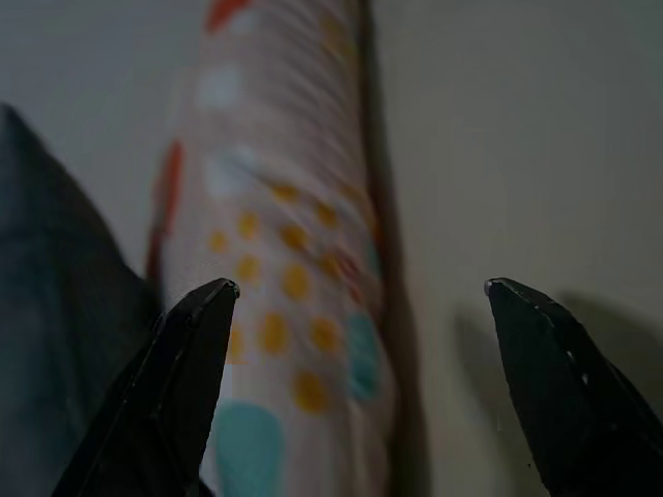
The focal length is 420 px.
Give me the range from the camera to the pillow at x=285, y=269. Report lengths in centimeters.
about 20 centimeters

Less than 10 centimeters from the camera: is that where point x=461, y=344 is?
no

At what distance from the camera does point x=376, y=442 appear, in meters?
about 0.19 meters

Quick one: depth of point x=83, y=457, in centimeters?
about 6 centimeters

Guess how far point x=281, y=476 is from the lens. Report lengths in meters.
about 0.16 meters

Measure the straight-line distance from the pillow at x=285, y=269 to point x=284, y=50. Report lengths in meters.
about 0.17 meters

